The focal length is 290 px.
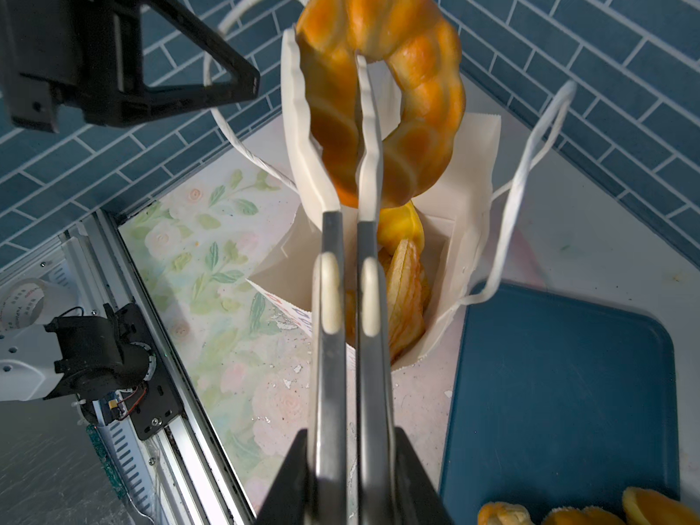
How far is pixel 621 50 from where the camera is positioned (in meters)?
0.42

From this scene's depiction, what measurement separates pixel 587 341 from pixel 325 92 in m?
0.49

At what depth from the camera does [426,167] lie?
149 millimetres

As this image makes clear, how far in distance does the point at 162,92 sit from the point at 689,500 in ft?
2.16

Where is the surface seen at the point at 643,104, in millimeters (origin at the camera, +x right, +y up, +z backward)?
(409, 206, -426)

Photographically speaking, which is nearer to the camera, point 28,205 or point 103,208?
point 28,205

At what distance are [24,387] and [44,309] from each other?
25.3 centimetres

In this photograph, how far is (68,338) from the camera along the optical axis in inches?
13.11

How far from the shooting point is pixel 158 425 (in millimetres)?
431

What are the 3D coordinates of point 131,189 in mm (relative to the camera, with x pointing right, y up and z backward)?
(-441, 136, -599)

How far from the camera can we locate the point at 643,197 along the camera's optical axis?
0.48 metres

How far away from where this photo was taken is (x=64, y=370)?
0.31 metres

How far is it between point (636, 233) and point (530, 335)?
0.24 metres

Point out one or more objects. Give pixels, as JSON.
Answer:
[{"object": "ring doughnut", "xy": [419, 114]}]

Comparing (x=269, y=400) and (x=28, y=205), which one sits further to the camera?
(x=28, y=205)

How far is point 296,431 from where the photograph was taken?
1.386 feet

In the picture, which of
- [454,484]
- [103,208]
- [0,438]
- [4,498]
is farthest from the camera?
[103,208]

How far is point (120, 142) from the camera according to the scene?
0.53m
